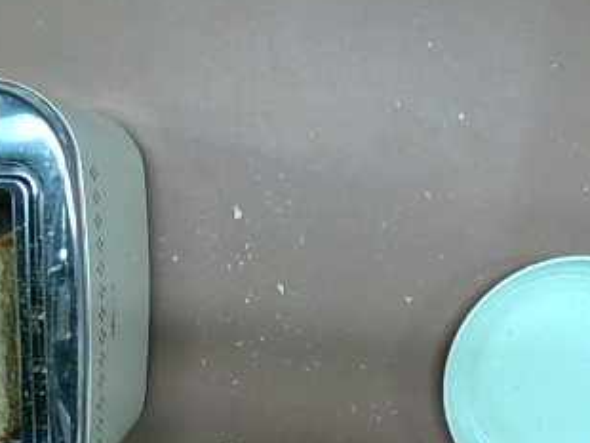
Estimate how far the surface at (179,250) lies from the surface at (320,19) in the physical scene.
[1] 10.4 centimetres [2] 5.4 centimetres [3] 19.8 centimetres
Answer:
[3]
depth from camera for the surface at (151,329)
[1] 88.0 centimetres [2] 36.3 centimetres [3] 137.0 centimetres [4] 56.5 centimetres
Answer:
[4]
farther from camera: the surface at (39,122) or the surface at (210,18)?
[1] the surface at (210,18) [2] the surface at (39,122)
Answer:
[1]
The surface at (370,246) and the surface at (210,18): distance?
[1] 28.5 centimetres [2] 20.3 centimetres [3] 40.0 centimetres
Answer:
[2]
